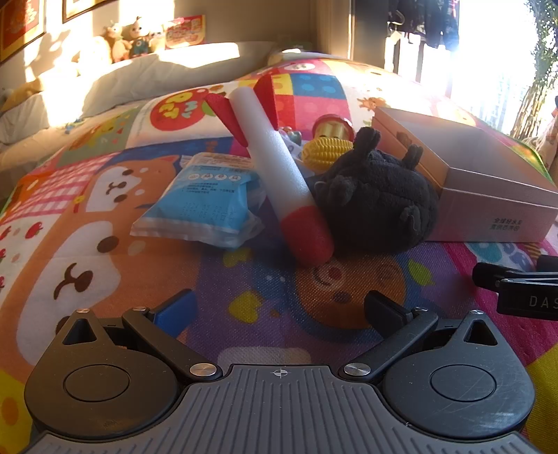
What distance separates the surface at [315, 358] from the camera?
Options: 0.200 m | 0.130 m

0.130 m

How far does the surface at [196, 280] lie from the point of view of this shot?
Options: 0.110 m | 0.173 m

0.173 m

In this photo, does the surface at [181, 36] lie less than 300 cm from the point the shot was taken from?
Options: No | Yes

Yes

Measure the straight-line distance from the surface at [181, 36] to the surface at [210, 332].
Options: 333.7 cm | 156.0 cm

156.0 cm

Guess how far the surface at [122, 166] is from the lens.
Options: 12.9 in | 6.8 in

12.9 in

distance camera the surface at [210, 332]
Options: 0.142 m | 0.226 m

0.142 m

